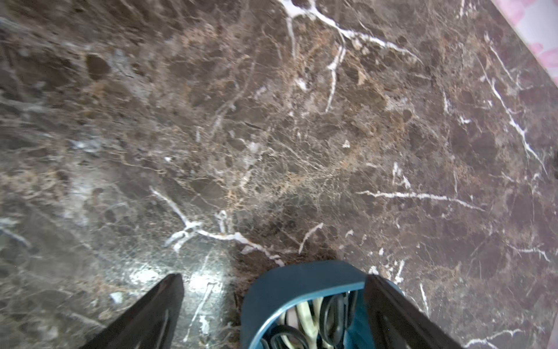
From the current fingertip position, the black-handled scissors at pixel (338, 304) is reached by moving 0.069 m to the right, 0.119 m down and 0.063 m forward.
